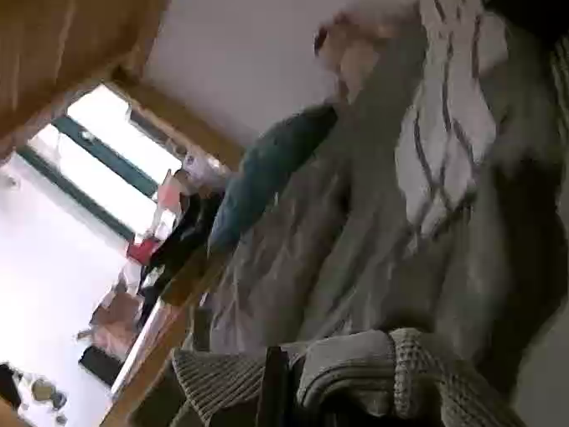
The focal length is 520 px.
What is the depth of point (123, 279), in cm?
215.6
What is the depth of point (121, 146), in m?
2.266
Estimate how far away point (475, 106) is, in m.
0.612
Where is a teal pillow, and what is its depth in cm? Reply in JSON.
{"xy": [285, 147], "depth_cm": 130.5}
